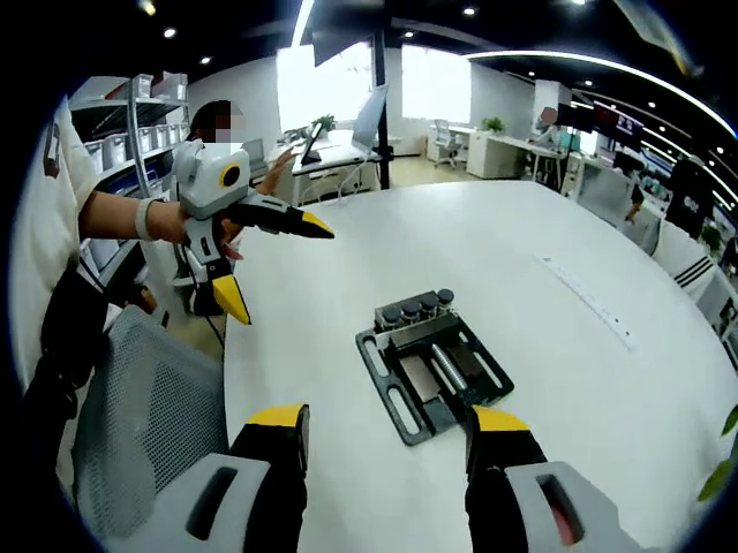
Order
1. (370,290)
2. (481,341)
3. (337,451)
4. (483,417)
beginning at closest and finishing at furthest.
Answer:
(483,417)
(337,451)
(481,341)
(370,290)

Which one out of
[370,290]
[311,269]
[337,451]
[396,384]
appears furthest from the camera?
[311,269]

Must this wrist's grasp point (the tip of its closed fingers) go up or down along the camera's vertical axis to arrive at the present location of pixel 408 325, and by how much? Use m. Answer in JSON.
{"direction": "up", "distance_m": 0.025}

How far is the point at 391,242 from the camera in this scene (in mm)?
467

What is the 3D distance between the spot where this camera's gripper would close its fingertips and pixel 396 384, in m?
0.124

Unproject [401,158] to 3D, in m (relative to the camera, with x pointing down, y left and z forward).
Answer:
(-2.473, -0.405, 4.060)

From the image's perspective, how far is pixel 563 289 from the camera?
34.3 centimetres

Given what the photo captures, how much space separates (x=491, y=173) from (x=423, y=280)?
3639mm

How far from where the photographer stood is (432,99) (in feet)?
10.807

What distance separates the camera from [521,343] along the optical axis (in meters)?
0.273

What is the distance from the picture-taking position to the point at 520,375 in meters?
0.240

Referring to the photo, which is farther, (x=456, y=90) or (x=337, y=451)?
(x=456, y=90)

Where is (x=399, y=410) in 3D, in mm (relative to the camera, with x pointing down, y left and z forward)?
(119, -19, 222)

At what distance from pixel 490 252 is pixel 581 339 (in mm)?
237

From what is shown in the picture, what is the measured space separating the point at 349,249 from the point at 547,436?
0.428m

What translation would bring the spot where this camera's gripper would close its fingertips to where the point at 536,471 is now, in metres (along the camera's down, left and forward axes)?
(-0.007, -0.043, -0.079)

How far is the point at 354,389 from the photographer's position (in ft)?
0.802

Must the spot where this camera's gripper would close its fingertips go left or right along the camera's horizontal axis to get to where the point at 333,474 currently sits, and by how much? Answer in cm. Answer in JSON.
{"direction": "left", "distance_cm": 4.6}

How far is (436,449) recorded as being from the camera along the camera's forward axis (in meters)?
0.190

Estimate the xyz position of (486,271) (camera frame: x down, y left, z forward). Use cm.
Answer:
(-3.4, -18.0, 38.8)

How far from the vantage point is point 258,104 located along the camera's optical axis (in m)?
2.632

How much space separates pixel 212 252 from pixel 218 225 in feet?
0.189

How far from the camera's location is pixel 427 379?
225 millimetres

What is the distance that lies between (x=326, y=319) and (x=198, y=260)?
7.21 inches

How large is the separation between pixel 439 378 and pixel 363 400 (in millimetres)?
81

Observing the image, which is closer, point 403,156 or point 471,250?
point 471,250

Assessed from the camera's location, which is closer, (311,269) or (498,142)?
(311,269)
